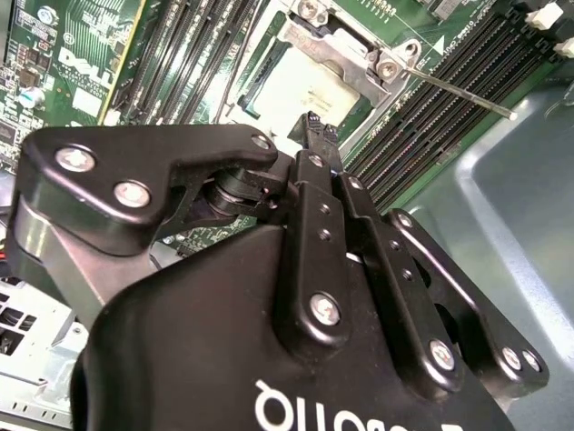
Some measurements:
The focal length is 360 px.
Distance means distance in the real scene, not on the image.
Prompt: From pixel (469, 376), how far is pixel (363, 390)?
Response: 34 millimeters.

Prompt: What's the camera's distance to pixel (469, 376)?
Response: 85 millimeters.

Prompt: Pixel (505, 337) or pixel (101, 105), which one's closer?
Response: Pixel (505, 337).

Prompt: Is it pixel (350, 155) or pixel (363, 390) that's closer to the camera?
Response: Pixel (363, 390).

